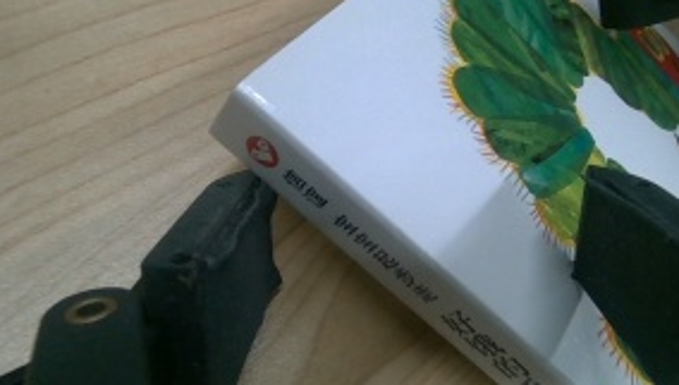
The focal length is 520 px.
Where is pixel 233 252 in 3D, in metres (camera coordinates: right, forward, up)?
(-0.015, 0.074, -0.008)

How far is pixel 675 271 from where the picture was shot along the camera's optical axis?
0.07 metres

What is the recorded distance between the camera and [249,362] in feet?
0.33

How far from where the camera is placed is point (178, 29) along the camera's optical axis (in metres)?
0.13

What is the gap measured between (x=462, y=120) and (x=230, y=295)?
5.5cm

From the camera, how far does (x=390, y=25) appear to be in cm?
10.5

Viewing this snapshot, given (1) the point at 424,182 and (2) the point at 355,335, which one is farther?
(2) the point at 355,335

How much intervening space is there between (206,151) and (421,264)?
0.06m

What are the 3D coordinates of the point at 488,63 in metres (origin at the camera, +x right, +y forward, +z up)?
(0.036, 0.120, 0.031)

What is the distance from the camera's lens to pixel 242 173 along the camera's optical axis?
0.306ft

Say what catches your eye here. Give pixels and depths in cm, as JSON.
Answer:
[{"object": "cover", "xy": [402, 113], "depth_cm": 9.5}]

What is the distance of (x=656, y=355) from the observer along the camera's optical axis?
7.2 cm

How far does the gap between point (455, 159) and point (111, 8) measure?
9.1 centimetres

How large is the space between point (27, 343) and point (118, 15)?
0.251ft

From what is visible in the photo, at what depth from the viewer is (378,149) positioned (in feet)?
0.29

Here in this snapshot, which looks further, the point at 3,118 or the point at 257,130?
the point at 3,118

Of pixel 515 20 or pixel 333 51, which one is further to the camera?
pixel 515 20

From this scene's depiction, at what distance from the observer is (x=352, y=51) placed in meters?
0.10
